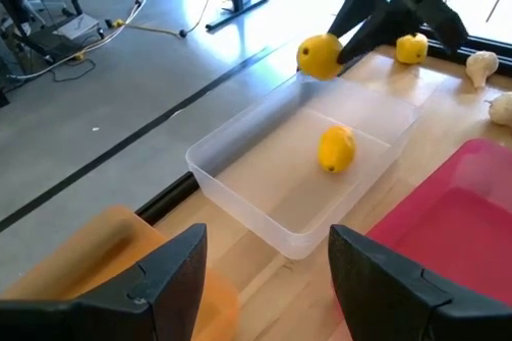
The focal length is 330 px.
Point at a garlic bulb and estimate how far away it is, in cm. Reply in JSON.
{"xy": [482, 60], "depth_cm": 52.1}
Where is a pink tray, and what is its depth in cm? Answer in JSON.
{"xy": [471, 225], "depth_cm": 36.8}
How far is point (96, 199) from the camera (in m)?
1.64
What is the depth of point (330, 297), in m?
0.34
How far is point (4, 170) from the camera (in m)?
1.87
